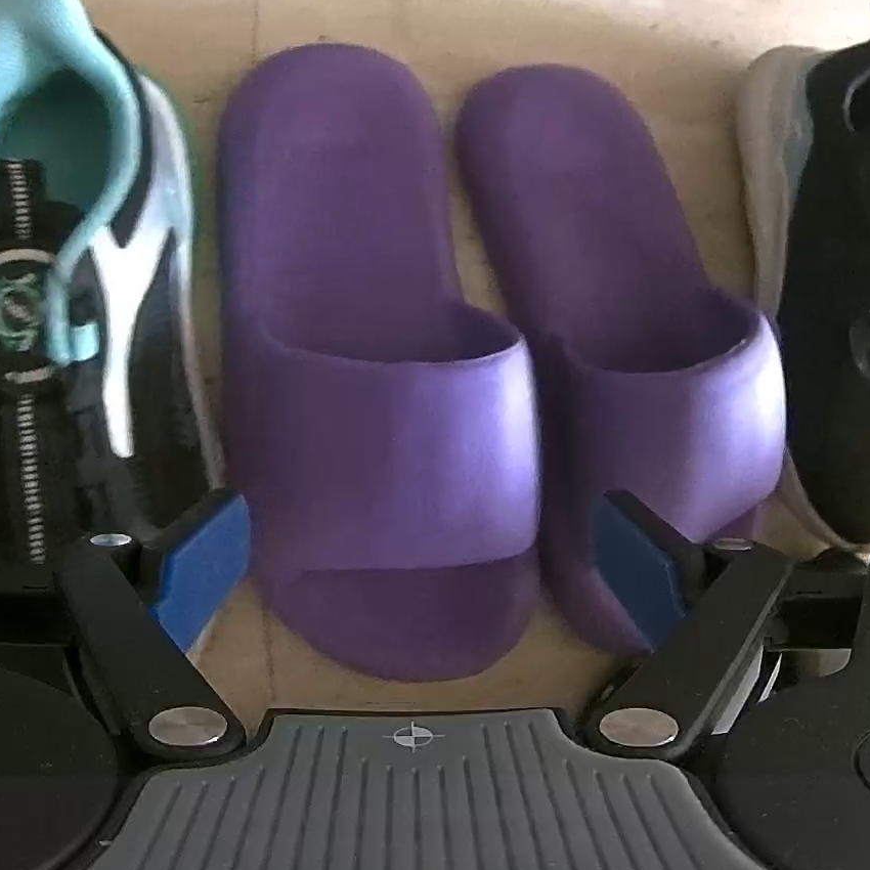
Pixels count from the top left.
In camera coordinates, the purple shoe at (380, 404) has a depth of 22.7 centimeters.
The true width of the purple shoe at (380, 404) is 10.4 centimeters.
